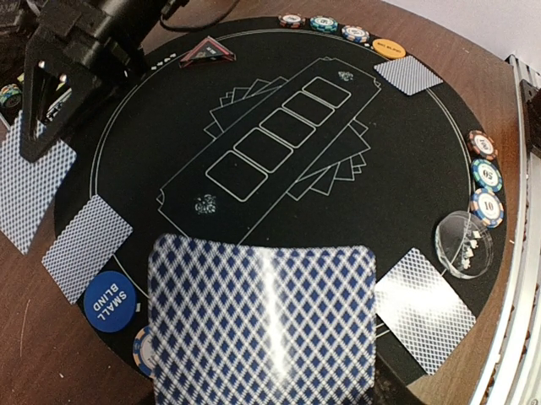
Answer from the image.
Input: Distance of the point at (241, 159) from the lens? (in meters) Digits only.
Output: 0.244
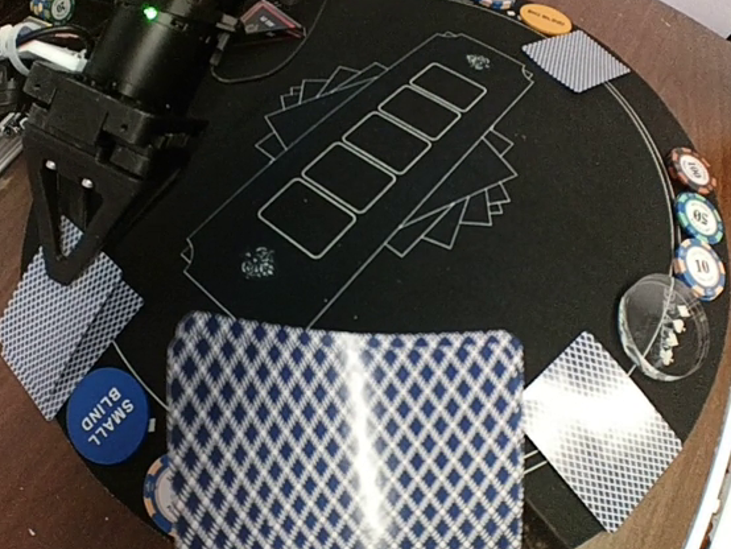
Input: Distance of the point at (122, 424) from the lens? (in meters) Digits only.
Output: 0.182
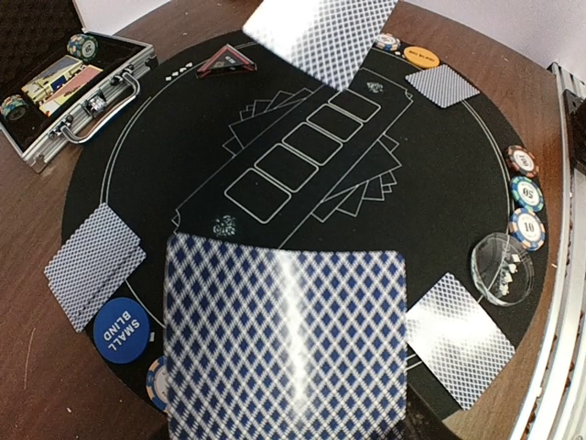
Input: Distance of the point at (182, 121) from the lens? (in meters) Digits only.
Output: 0.280
